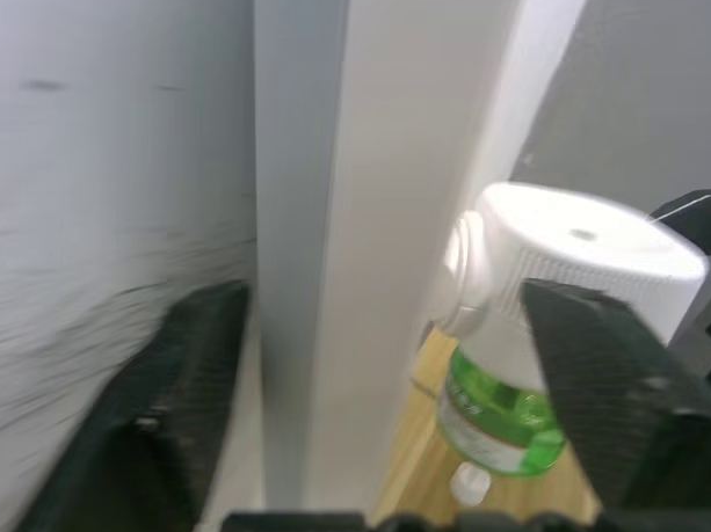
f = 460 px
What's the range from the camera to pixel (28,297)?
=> Pixel (28,297) sits about 6.9 cm away.
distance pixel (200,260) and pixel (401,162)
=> Estimated: 4.8 cm.
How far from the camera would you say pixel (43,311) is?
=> Close to 7.2 cm.
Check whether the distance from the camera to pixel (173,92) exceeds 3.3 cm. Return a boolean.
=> True
